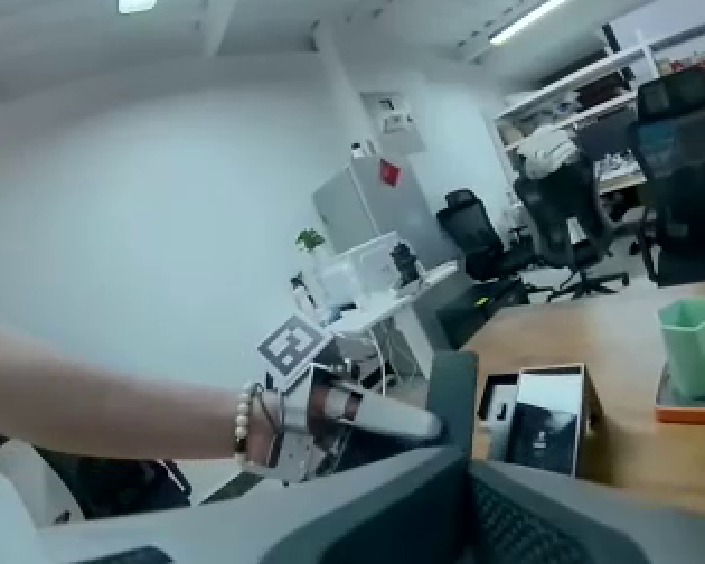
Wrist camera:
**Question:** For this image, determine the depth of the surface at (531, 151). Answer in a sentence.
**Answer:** From where the picture was taken, the surface at (531, 151) is about 5.0ft away.

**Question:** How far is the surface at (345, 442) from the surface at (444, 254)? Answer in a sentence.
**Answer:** The 3D distance between the surface at (345, 442) and the surface at (444, 254) comes to 6.6ft.

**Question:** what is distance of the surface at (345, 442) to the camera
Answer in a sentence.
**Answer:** Measured from the camera, the surface at (345, 442) is 0.9ft away.

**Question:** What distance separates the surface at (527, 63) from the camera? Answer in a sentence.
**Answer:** As far as I can tell, the surface at (527, 63) is 10.7ft from the camera.

